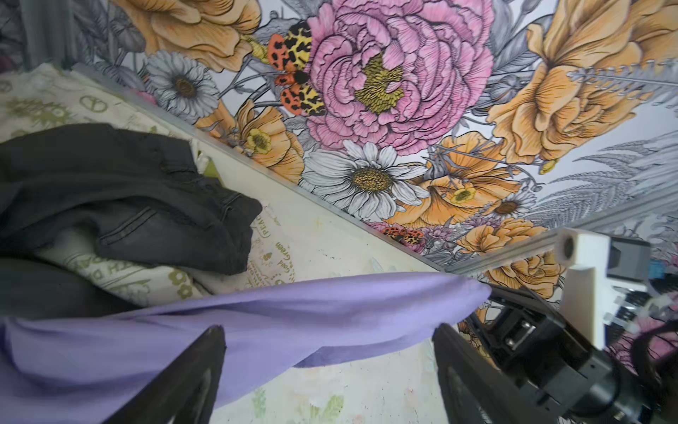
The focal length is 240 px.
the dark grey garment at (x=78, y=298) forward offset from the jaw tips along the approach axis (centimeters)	9.4
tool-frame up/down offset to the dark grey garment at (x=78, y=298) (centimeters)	down: 7.6
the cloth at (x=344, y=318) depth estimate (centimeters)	20.3
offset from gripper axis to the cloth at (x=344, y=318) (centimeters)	right: 1.4; down: 8.5
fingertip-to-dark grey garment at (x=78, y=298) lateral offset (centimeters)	left: 22.1
